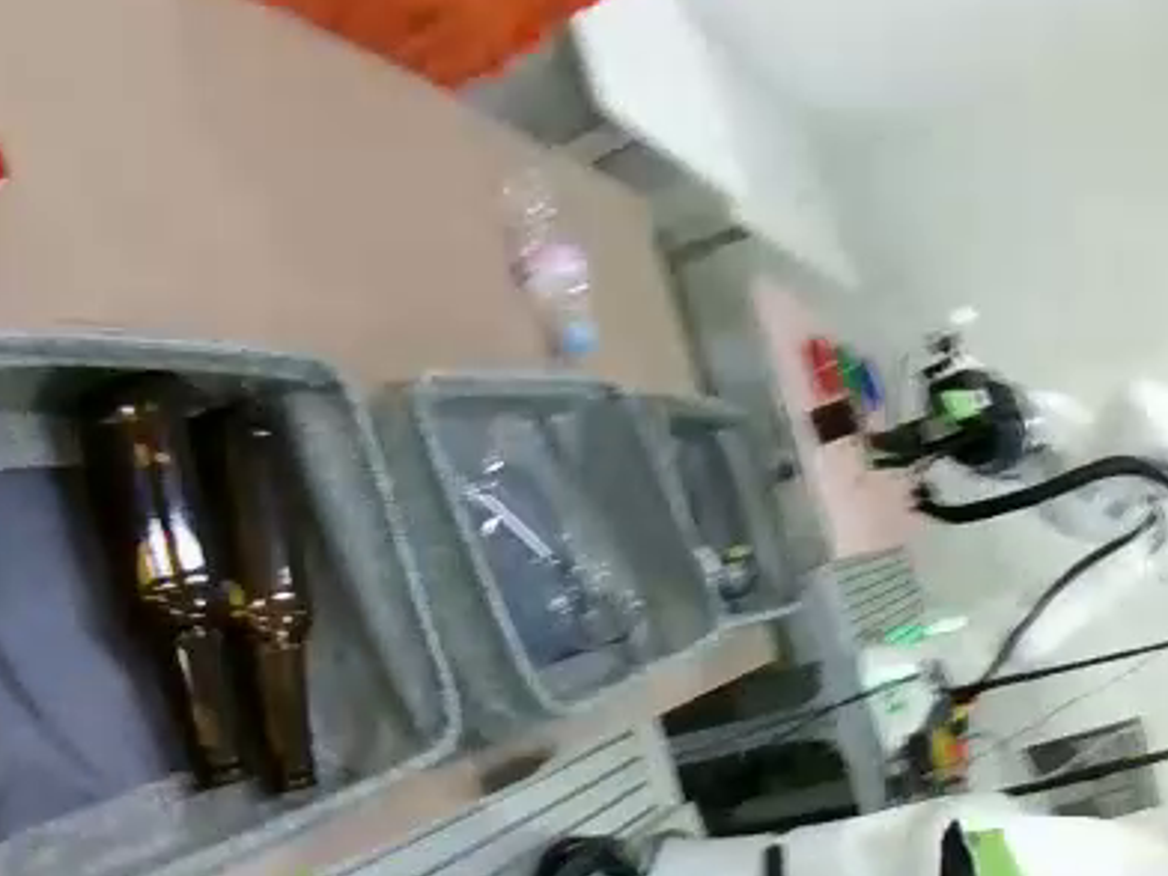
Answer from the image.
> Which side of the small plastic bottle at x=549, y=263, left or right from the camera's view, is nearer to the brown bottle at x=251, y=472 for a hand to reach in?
Left.
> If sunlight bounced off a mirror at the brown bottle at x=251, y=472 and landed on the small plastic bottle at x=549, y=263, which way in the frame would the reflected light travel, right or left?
Right.
